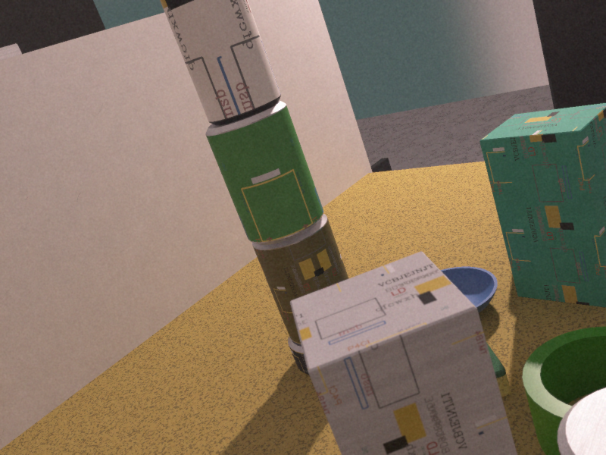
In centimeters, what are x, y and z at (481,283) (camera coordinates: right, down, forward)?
(18.1, 5.7, 59.6)

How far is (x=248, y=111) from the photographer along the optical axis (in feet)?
1.551

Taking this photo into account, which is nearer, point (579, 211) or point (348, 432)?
point (348, 432)

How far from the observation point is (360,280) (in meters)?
0.272

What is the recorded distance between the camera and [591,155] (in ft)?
1.544

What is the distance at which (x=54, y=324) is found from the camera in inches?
27.14

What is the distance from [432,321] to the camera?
0.725 ft

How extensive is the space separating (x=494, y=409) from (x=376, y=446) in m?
0.049

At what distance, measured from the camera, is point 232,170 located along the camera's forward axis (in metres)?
0.491

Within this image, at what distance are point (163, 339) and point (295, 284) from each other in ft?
1.015

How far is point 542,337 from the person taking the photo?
0.506 m

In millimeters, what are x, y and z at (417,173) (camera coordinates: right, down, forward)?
(201, -95, 1035)

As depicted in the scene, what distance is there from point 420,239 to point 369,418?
0.565m

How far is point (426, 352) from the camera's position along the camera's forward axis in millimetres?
223

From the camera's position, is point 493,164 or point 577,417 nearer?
point 577,417

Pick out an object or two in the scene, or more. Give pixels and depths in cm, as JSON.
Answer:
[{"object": "can", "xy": [267, 175], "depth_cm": 48.6}]

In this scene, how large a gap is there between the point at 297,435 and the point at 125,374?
296mm

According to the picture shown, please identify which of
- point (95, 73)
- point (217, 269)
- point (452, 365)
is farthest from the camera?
point (217, 269)
